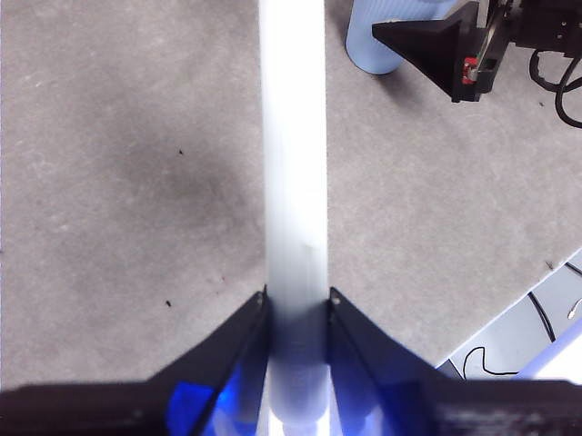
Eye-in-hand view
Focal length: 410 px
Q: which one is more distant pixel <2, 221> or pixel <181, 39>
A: pixel <181, 39>
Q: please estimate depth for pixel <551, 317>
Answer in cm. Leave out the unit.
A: 117.2
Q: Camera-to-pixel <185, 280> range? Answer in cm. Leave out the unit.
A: 30.5
